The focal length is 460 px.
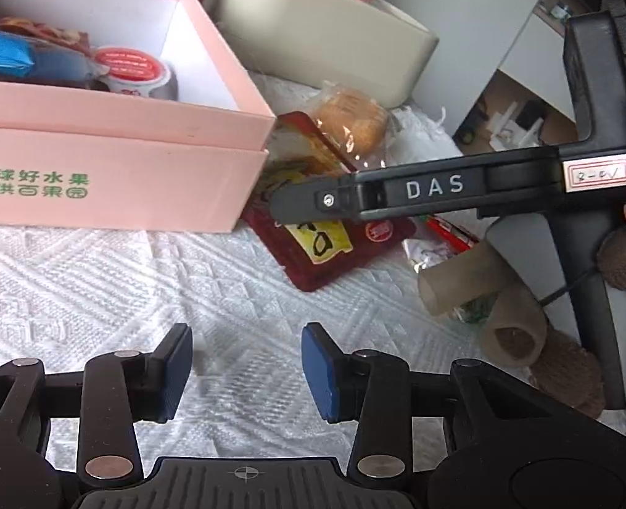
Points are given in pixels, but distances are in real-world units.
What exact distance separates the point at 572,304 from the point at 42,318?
21.2cm

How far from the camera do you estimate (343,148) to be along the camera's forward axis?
0.333 m

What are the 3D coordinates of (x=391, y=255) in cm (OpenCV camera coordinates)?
(4.9, 0.1, 28.4)

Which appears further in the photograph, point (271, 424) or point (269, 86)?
point (269, 86)

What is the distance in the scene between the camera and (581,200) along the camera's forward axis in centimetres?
15.8

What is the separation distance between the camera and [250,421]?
16.4cm

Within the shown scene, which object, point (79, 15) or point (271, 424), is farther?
point (79, 15)

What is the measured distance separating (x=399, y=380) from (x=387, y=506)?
39 mm

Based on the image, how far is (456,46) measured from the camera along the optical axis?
1.045 meters

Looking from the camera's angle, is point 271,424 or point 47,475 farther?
point 271,424

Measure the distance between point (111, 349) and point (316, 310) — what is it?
10.0cm

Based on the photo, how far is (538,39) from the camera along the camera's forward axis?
107.2 cm

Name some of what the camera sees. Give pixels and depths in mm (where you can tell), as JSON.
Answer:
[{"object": "pink cardboard box", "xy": [34, 166], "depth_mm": 148}, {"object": "small red-lidded cup", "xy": [135, 71], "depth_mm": 265}, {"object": "clear-wrapped golden cake", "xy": [351, 120]}]

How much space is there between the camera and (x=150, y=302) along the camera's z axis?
17.7cm

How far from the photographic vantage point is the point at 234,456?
0.150 m

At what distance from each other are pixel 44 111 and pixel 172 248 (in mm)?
87

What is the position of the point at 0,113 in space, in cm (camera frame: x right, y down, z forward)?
(-10.7, -4.8, 12.7)

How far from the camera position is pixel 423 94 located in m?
1.133
